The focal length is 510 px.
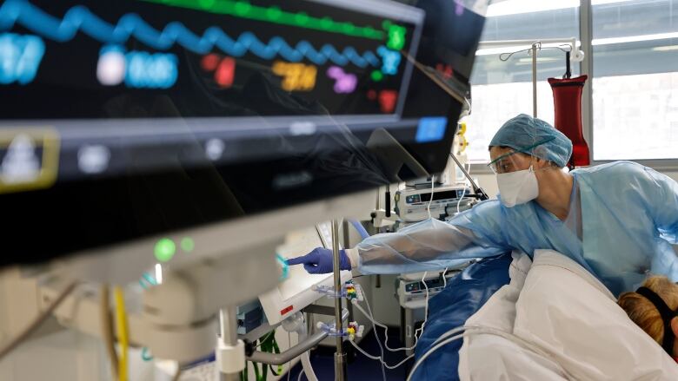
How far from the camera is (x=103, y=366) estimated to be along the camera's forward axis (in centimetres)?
90

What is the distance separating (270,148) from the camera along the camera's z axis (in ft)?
1.46

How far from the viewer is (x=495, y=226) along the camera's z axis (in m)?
2.04

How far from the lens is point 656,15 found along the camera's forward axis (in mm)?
3461

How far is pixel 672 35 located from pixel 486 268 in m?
2.55

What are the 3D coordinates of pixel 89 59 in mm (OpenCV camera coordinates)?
(-158, -83, 325)

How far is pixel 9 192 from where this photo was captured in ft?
0.93

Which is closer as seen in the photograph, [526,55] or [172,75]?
[172,75]

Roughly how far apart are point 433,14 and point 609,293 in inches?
55.0

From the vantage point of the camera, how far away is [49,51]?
0.31 metres

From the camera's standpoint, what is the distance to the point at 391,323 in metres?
3.39

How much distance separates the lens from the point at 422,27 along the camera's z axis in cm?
63

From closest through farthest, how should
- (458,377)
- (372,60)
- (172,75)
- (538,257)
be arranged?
(172,75) < (372,60) < (458,377) < (538,257)

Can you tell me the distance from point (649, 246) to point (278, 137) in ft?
5.91

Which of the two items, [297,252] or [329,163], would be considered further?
[297,252]

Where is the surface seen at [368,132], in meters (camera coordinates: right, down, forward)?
(0.03, -0.06, 0.56)

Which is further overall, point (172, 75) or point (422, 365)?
point (422, 365)

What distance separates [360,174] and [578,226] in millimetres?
1595

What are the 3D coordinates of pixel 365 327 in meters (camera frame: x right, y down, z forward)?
(0.17, 0.90, 3.37)

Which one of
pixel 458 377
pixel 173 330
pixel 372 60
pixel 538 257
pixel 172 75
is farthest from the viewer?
pixel 538 257

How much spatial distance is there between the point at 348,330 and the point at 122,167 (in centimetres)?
137

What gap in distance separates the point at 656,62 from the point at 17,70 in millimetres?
4024

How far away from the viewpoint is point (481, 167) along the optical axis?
3789 millimetres
